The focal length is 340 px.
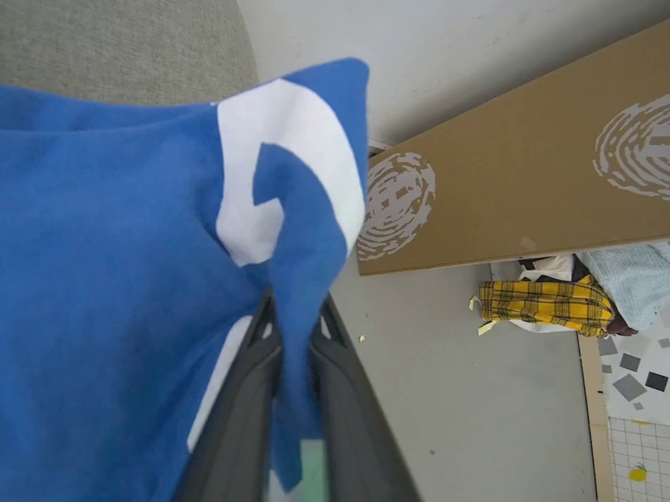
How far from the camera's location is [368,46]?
0.455 m

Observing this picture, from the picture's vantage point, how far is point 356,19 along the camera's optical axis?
1.355 ft

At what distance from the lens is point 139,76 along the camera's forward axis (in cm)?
16.9

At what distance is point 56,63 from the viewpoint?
140 mm

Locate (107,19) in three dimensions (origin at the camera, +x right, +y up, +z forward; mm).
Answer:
(-118, 121, 162)

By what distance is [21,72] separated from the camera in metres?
0.129

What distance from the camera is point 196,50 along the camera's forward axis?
203 millimetres

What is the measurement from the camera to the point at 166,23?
0.190 meters

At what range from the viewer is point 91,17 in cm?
15.6

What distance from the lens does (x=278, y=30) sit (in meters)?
0.409
